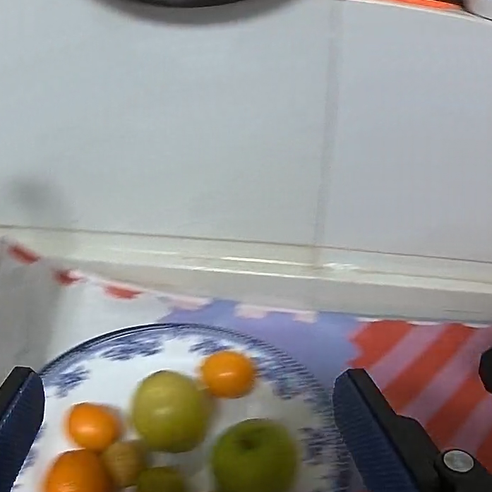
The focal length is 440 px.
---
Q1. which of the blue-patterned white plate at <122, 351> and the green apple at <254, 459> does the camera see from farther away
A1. blue-patterned white plate

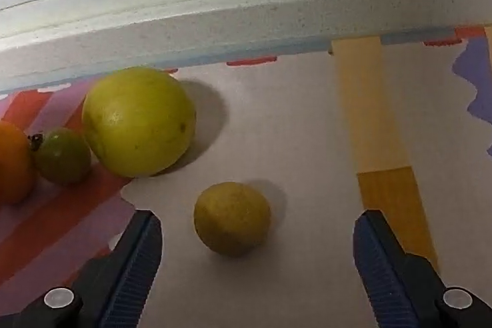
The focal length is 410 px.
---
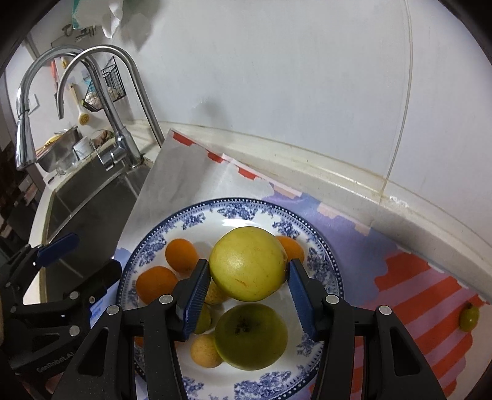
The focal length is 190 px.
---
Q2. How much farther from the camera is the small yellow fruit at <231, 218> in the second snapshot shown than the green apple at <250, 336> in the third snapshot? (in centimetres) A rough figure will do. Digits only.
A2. 5

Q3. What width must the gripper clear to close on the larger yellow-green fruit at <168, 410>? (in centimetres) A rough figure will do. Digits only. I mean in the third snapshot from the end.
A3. 5

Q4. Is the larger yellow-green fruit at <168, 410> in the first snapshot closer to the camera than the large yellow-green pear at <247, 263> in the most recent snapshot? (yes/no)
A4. no

